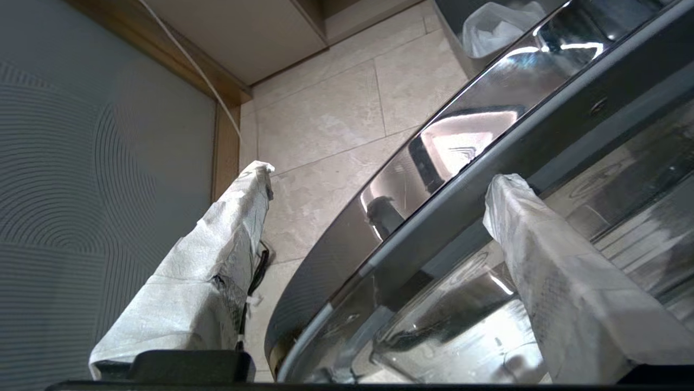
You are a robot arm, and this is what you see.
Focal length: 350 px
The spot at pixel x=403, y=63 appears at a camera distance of 121.6 cm.
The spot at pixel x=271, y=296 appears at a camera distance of 113.7 cm.
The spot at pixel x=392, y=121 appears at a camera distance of 118.4 cm.
